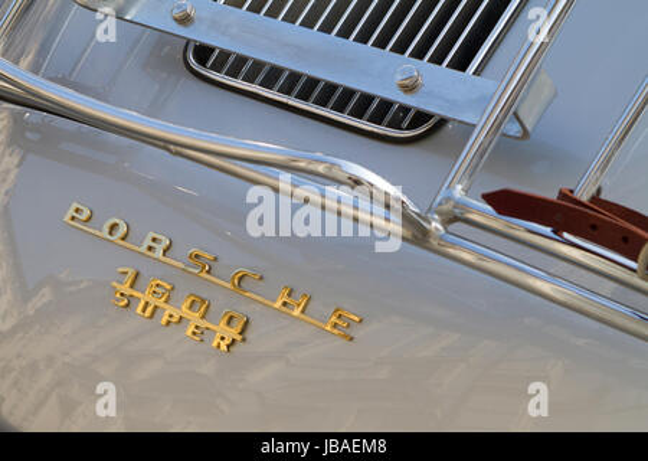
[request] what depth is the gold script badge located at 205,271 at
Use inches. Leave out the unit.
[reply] 41
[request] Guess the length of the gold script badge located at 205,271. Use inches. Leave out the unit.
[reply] 9
